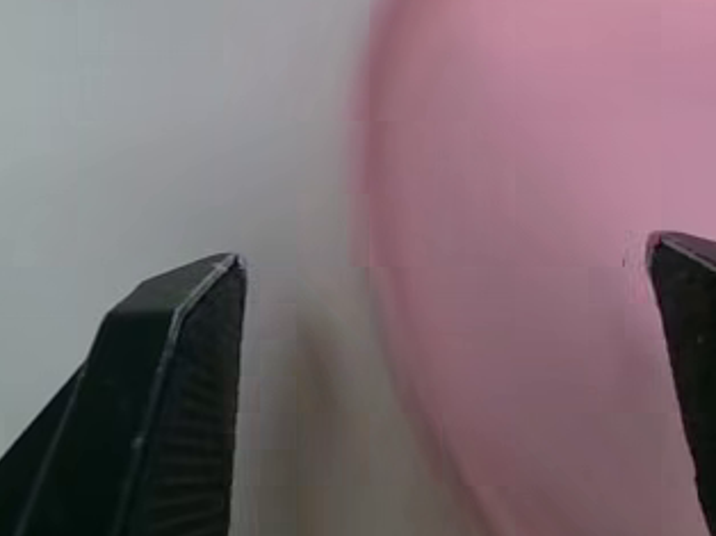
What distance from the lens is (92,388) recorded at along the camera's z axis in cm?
7.0

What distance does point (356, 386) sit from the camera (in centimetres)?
13.6

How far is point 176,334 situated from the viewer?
0.075 metres

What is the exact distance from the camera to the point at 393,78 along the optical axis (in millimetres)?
170

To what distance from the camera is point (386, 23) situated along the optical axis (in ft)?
0.585

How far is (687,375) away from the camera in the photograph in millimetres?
95

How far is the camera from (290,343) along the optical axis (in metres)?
0.138

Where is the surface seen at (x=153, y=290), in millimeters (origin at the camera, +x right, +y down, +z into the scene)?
(-19, 2, 84)

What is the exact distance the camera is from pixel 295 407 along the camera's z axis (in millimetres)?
133

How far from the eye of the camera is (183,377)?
2.95 inches
